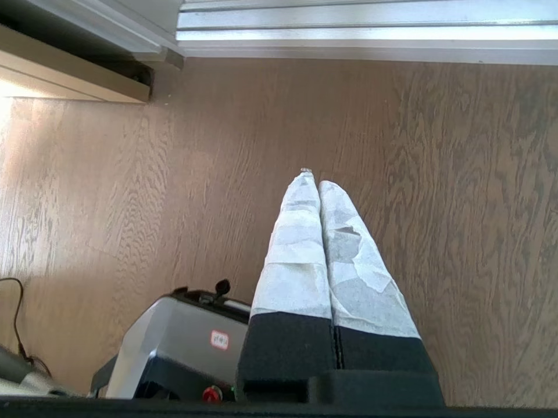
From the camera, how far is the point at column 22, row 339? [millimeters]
Approx. 1219 millimeters.

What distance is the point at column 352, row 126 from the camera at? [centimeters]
Approx. 72.1 centimeters.

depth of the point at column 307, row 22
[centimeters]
Approx. 69.2 centimeters.

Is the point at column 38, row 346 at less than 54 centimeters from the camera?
Nope.

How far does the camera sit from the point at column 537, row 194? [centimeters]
Approx. 57.9 centimeters.

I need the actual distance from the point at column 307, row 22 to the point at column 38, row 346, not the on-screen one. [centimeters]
Approx. 123.2 centimeters.

